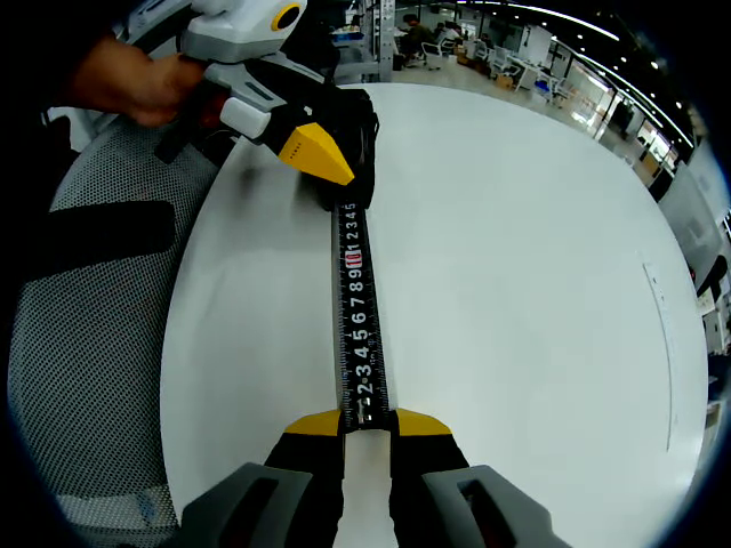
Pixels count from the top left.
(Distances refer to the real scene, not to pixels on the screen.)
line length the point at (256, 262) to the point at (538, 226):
25.2 centimeters
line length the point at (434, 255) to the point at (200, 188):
26.9 centimeters
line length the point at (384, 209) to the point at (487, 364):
14.0 centimeters
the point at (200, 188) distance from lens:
21.8 centimeters
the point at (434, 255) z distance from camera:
17.0 centimeters
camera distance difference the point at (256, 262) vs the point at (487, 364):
3.4 centimeters
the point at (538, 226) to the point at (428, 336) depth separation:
3.9 centimeters
